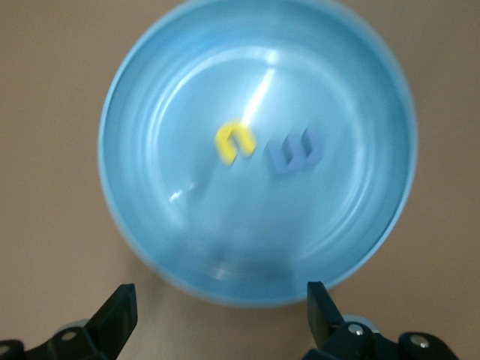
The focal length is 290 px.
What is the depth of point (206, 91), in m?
0.20
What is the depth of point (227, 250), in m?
0.21
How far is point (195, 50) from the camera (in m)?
0.19
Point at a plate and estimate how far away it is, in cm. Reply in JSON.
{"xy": [142, 112], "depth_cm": 19.4}
